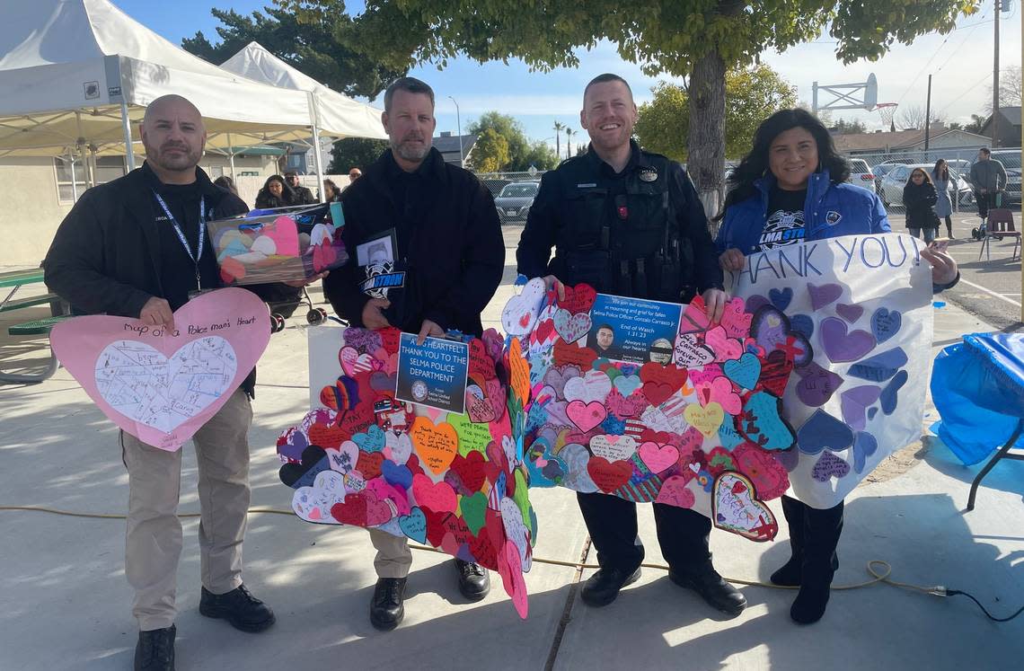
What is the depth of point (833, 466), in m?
2.523
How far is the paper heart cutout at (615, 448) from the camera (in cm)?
263.9
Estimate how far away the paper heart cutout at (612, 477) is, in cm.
264.8
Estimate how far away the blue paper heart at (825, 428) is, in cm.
253.1
